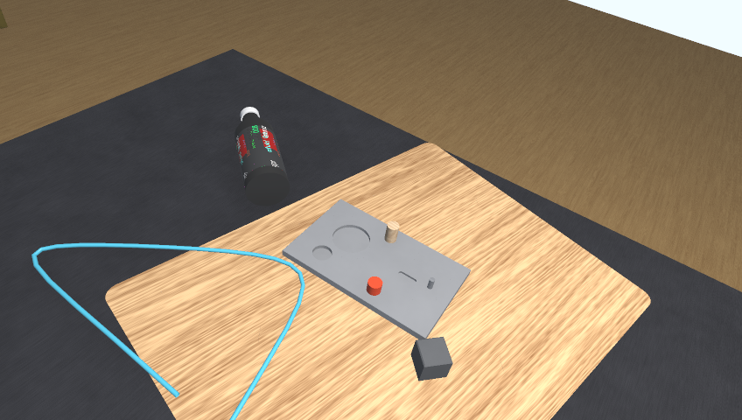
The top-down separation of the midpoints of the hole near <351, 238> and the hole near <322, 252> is 47mm.
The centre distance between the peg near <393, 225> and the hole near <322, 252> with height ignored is 96mm.
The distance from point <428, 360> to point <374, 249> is 178mm.
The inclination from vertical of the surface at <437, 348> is 90°.
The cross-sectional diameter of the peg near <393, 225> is 16mm.
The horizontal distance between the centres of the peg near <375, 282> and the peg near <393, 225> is 90mm.
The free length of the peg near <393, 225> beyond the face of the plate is 26mm.
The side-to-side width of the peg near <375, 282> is 18mm.
